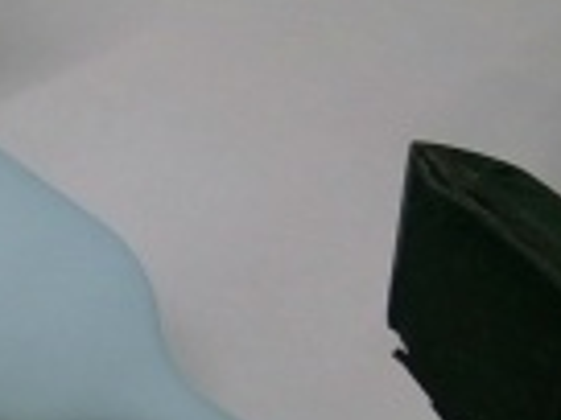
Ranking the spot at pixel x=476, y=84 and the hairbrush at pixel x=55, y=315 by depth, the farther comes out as the spot at pixel x=476, y=84.
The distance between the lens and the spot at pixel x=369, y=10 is 41 centimeters.
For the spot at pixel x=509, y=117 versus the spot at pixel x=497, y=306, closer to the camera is the spot at pixel x=497, y=306.
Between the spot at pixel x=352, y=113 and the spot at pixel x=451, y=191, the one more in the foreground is the spot at pixel x=451, y=191.
